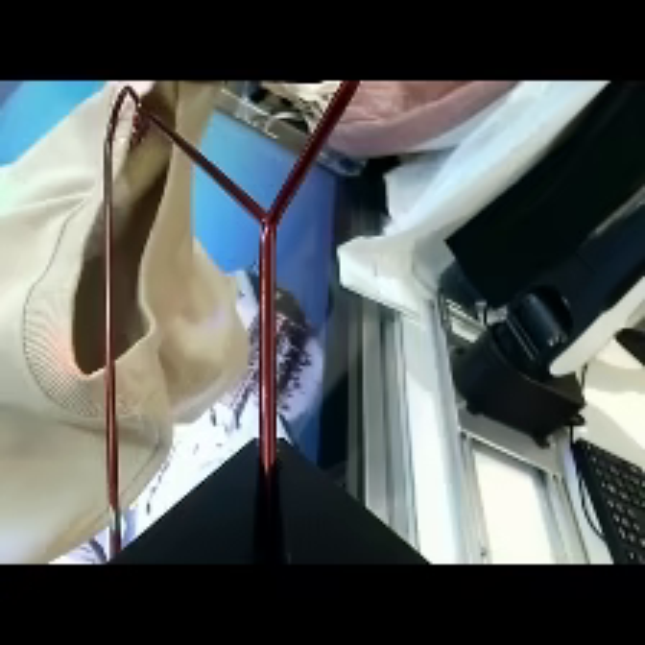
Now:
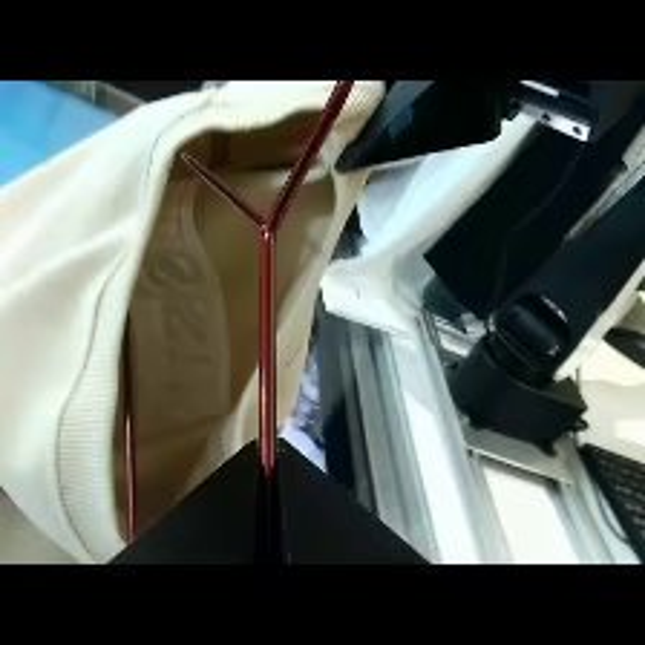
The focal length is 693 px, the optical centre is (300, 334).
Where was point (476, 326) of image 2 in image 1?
[489, 314]
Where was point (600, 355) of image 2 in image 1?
[609, 355]
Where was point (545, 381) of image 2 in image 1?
[544, 373]
